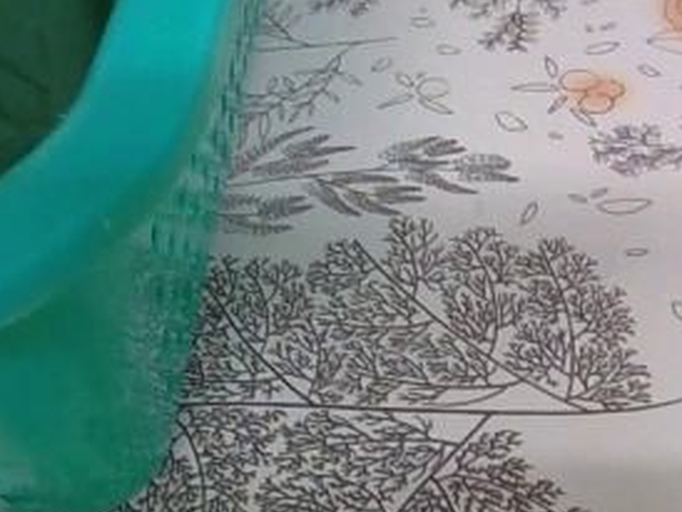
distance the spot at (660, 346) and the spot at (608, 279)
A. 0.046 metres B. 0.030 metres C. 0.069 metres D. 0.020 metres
D.
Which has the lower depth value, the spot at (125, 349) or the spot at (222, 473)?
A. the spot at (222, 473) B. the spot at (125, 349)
B.
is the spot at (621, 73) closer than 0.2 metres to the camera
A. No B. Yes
A.
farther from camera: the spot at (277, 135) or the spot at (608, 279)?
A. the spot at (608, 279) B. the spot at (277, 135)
B.
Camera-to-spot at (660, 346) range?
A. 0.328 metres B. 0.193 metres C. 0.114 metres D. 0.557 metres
B.
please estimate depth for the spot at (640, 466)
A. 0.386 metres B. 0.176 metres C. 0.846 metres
B.
